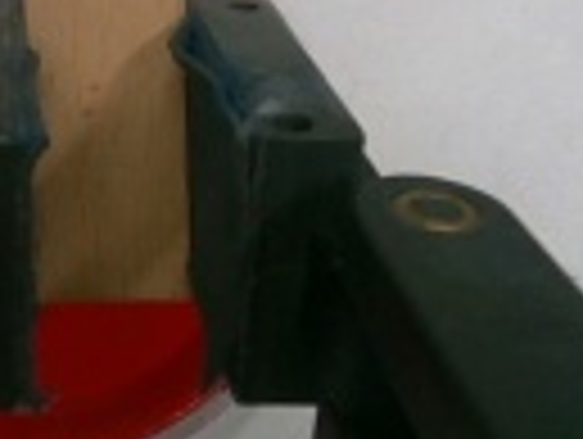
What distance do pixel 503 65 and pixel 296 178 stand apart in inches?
3.21

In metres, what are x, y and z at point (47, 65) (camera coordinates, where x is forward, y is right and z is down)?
(0.090, -0.023, -0.014)

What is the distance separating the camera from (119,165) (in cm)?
9.3

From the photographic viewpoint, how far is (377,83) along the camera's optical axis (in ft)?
0.49

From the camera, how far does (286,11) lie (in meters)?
0.15

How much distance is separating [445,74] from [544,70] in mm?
15

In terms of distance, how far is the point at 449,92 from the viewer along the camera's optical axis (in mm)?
153

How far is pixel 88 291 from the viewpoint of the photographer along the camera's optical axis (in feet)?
0.31

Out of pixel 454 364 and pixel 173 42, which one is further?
pixel 173 42

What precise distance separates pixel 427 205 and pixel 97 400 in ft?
0.19

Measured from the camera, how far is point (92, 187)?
0.305 feet

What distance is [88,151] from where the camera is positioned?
0.09 m

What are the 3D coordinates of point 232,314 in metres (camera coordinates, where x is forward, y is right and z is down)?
(0.087, -0.005, 0.008)

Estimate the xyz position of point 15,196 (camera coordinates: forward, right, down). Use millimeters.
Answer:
(76, -22, -2)

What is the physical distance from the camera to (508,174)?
6.05 inches

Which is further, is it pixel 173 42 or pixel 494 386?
pixel 173 42

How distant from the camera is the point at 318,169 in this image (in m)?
0.08

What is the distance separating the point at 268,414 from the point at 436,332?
3.06 inches

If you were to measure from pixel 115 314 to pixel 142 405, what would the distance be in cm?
1.2

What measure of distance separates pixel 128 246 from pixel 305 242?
0.02 metres
